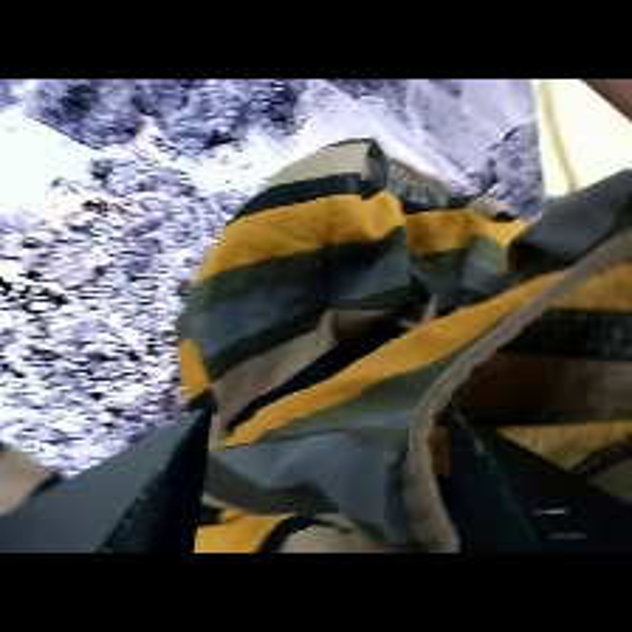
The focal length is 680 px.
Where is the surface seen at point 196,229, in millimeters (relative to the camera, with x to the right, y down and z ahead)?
(-60, -57, 396)

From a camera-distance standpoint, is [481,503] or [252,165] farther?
[252,165]

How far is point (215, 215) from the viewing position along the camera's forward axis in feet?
1.327

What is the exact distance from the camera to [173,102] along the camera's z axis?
40.3 centimetres

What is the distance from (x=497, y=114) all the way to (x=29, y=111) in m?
0.369

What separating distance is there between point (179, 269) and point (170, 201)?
0.040m

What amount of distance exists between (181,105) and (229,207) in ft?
0.219

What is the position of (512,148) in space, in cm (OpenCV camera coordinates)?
(17.6, -14.8, 55.8)

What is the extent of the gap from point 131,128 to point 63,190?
5.6 centimetres

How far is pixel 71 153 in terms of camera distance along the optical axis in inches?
14.46

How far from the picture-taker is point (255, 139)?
16.86 inches

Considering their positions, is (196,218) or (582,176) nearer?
(196,218)

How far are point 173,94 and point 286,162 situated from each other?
82 millimetres

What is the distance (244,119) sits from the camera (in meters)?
0.427

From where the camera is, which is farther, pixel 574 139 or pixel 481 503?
pixel 574 139

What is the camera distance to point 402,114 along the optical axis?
0.500 m

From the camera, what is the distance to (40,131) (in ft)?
1.185

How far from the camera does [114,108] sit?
38.3 centimetres

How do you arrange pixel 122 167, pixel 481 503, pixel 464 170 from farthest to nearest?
pixel 464 170 > pixel 122 167 > pixel 481 503

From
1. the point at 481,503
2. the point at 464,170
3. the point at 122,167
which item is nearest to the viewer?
the point at 481,503

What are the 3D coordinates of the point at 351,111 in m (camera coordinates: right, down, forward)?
(0.037, -0.152, 0.474)

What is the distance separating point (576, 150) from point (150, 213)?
15.42 inches

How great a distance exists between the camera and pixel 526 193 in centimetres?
55.7
